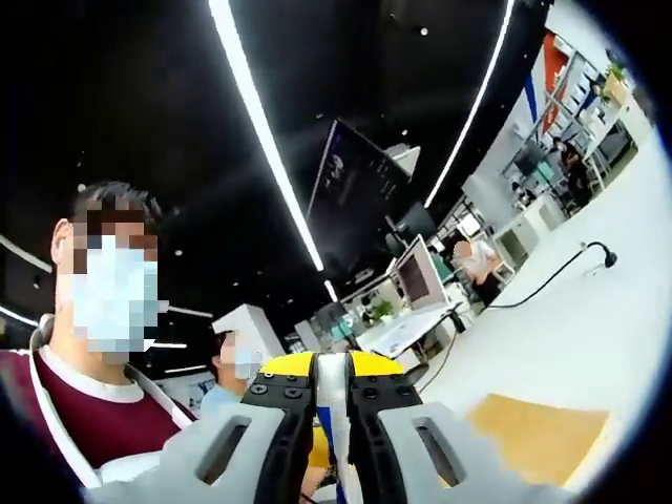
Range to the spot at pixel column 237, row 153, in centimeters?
approximately 242.8 centimeters
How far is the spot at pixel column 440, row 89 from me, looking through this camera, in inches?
approximately 112.9 inches
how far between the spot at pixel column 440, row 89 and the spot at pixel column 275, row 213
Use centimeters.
approximately 380.0 centimeters
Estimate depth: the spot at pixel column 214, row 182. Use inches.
approximately 101.6 inches
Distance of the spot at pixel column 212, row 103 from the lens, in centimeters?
approximately 173.2 centimeters
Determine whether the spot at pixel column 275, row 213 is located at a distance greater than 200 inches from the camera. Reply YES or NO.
NO
